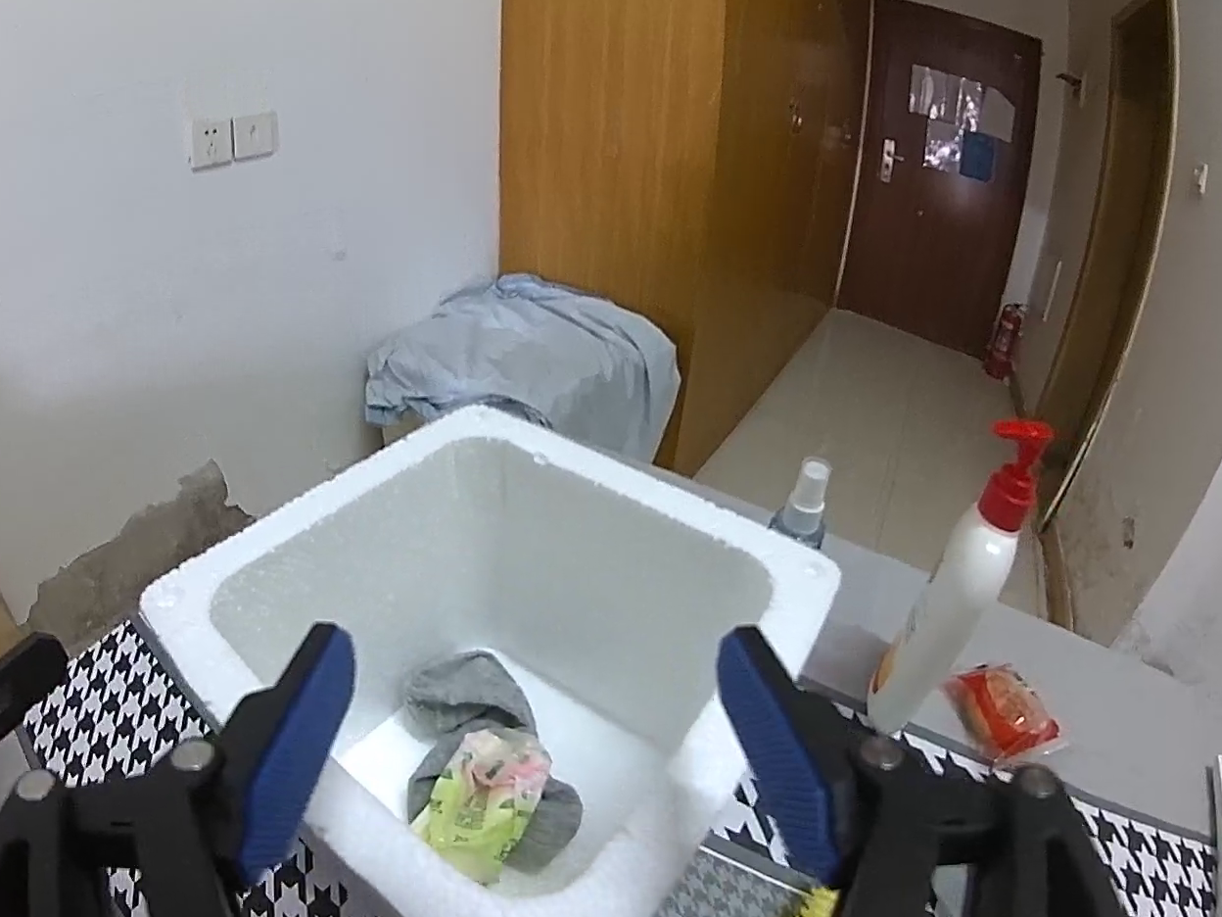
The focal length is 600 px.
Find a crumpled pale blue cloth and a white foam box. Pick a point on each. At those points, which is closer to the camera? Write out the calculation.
Crumpled pale blue cloth: at (525, 357), depth ≈ 125.5 cm
White foam box: at (616, 604), depth ≈ 25.4 cm
Compare the depths: 25.4 < 125.5
Answer: white foam box
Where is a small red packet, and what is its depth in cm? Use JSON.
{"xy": [1005, 714], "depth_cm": 26.9}
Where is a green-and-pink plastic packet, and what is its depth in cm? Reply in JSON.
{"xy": [486, 807], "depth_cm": 21.2}
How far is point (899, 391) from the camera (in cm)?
240.9
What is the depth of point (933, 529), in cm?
160.0
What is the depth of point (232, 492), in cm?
116.2
